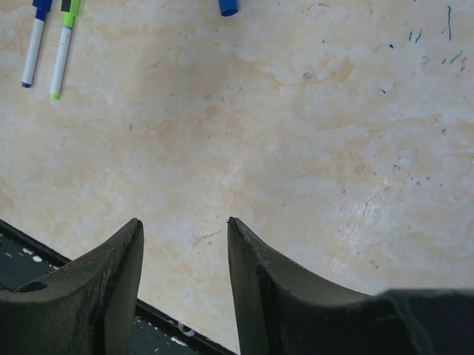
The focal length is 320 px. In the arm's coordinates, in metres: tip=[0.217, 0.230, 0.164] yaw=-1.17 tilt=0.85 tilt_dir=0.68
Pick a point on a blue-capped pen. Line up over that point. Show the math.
Blue-capped pen: pixel (31, 55)
Going straight down, the gripper lands at: (238, 191)
Offset right in the picture ≈ -0.218 m
Offset up in the picture ≈ 0.139 m
Picture right, in the arm's axes = (cos(yaw), sin(yaw)) = (cos(-1.17), sin(-1.17)) = (0.390, -0.921)
Picture up, in the arm's axes = (-sin(yaw), cos(yaw)) = (0.921, 0.390)
Move = offset right * picture right + offset up * picture up = -0.218 * (0.390, -0.921) + 0.139 * (0.921, 0.390) = (0.043, 0.255) m
Goal = tip + move = (0.217, 0.230) + (0.043, 0.255) = (0.260, 0.485) m
Length of the move = sqrt(0.043^2 + 0.255^2) = 0.259 m
Lined up to begin with (within 0.02 m)? 0.259 >= 0.02, so no
